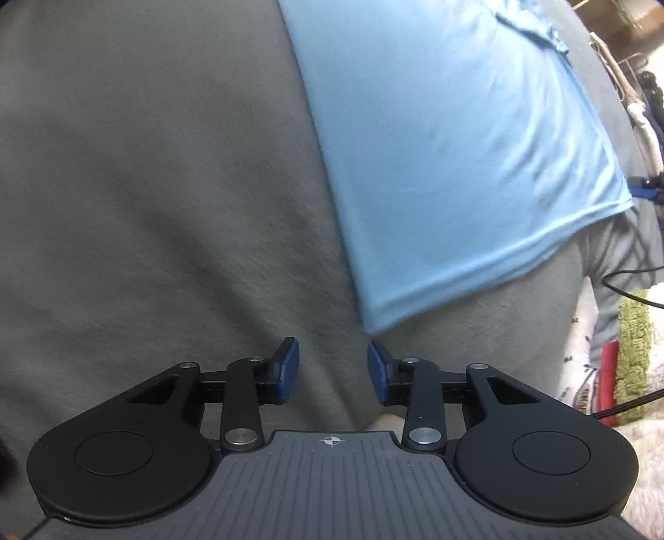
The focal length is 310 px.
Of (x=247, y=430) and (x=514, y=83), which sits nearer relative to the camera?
(x=247, y=430)

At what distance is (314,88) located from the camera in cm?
16.8

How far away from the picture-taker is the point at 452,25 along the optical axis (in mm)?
212

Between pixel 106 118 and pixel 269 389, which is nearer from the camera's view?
pixel 269 389

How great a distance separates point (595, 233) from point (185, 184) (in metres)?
0.40

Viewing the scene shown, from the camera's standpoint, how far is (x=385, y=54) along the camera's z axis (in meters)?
0.19

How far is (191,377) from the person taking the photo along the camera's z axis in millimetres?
88

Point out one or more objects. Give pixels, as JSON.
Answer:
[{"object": "green shaggy rug", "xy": [633, 353]}]

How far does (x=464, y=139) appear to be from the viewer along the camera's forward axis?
0.20 metres

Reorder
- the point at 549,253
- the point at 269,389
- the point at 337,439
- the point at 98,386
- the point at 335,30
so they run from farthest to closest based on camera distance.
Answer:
1. the point at 549,253
2. the point at 335,30
3. the point at 98,386
4. the point at 269,389
5. the point at 337,439

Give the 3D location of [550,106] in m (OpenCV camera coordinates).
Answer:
(0.247, -0.191, 0.250)

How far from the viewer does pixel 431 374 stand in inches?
3.72

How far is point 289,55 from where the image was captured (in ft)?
0.54

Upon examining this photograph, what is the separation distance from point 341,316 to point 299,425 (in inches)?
2.66

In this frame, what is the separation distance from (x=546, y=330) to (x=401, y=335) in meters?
0.14

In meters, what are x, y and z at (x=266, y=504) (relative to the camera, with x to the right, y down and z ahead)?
(-0.012, 0.041, 0.043)

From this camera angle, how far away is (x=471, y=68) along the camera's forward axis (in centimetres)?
21.2

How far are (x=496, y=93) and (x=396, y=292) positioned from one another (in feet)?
0.69
